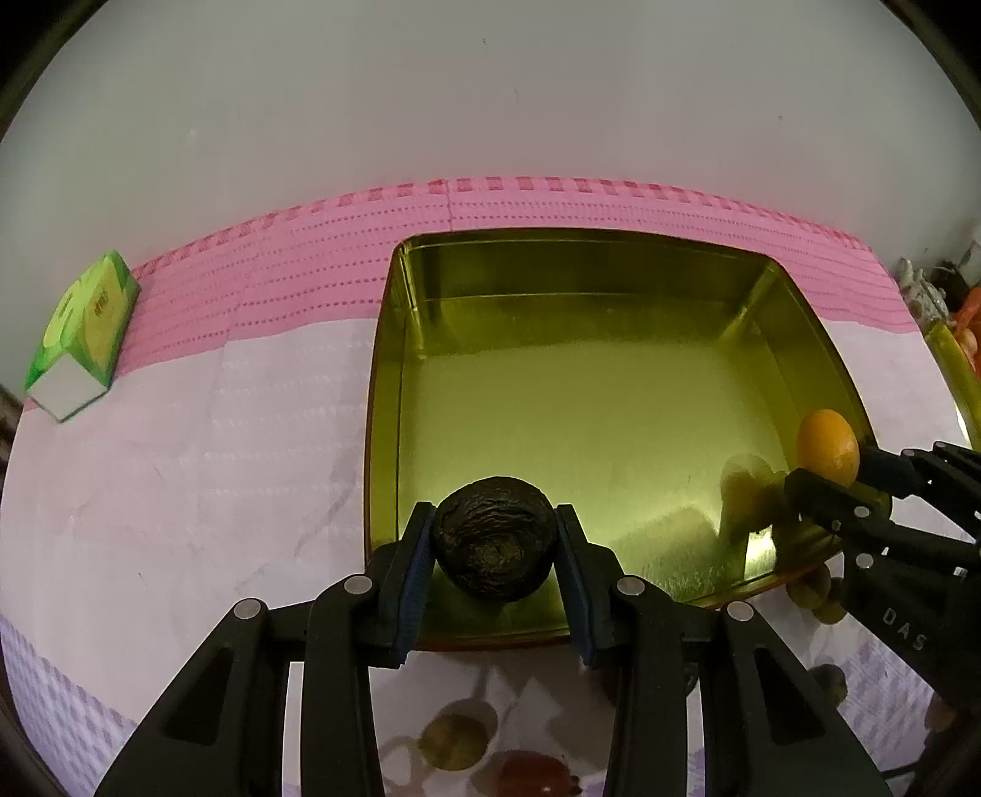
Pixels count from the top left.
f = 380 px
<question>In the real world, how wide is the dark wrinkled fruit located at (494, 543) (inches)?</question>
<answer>The breadth of the dark wrinkled fruit located at (494, 543) is about 1.4 inches.</answer>
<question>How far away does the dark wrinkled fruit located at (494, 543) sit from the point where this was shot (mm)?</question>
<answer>The z-distance from the camera to the dark wrinkled fruit located at (494, 543) is 103 millimeters.</answer>
